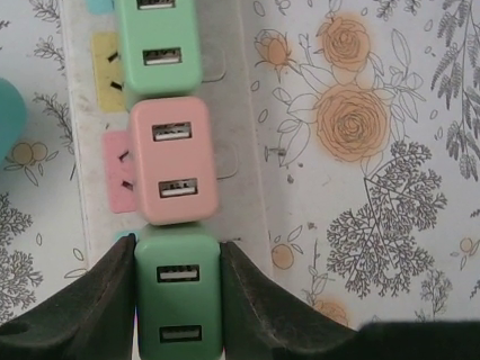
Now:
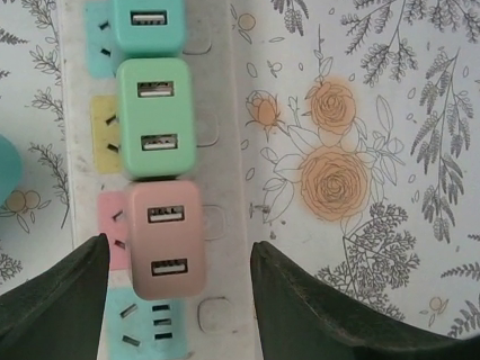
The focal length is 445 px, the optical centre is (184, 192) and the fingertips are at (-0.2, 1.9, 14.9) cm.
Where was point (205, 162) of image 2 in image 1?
[214, 97]
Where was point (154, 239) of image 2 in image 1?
[161, 158]
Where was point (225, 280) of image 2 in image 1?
[240, 221]
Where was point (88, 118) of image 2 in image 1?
[89, 56]
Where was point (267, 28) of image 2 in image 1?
out of view
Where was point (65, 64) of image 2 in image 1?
[63, 1]
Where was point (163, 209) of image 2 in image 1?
[168, 127]
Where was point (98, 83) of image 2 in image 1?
[98, 19]
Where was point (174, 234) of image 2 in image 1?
[181, 153]
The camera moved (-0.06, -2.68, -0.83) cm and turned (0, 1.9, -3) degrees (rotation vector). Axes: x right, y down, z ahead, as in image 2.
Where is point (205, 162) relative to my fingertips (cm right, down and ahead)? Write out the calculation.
Match in image 1: (214, 97)
Lens distortion: small
Without the rotation = (214, 97) rotated by (0, -1.9, 3) degrees = (204, 98)
Disparity in y = 98 - 162 = -64 px
Pixels from centre = 98 - 192 = -94 px
Depth = (focal length * move down - pixels from centre * move ahead) / disparity = (445 * (-2.68) - (-94) * (-0.83)) / (-64) = (-1192.6 - 78.02) / (-64) = -1270.62 / (-64) = 19.9 cm
Right of the camera = (x - centre x) * depth / focal length = (205 - 184) * 19.9 / 445 = 0.9 cm
Down from the camera = (y - centre y) * depth / focal length = (162 - 192) * 19.9 / 445 = -1.3 cm
From the fingertips = (right, down, depth) - fingertips = (0.9, -1.3, 19.9) - (-0.2, 1.9, 14.9) = (1.1, -3.2, 5.0) cm
Would the fingertips close on that exact spot? no
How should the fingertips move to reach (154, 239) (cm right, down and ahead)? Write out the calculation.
Match in image 1: (161, 158)
Lens distortion: small
Without the rotation = (161, 158) rotated by (0, -1.9, 3) degrees = (148, 156)
Disparity in y = 156 - 239 = -83 px
Pixels from centre = 156 - 192 = -36 px
Depth = (focal length * move down - pixels from centre * move ahead) / disparity = (445 * (-2.68) - (-36) * (-0.83)) / (-83) = (-1192.6 - 29.88) / (-83) = -1222.48 / (-83) = 14.7 cm
Right of the camera = (x - centre x) * depth / focal length = (154 - 184) * 14.7 / 445 = -1.0 cm
Down from the camera = (y - centre y) * depth / focal length = (239 - 192) * 14.7 / 445 = 1.6 cm
From the fingertips = (right, down, depth) - fingertips = (-1.0, 1.6, 14.7) - (-0.2, 1.9, 14.9) = (-0.8, -0.3, -0.2) cm
Would the fingertips close on that exact spot? yes
